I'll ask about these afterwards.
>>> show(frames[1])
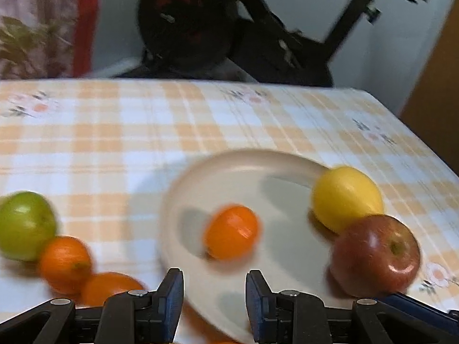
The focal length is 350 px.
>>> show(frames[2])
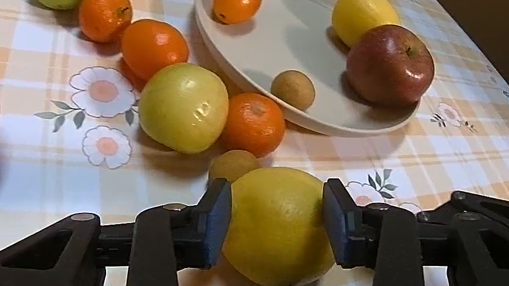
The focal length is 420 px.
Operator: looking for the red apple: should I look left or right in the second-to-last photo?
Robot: right
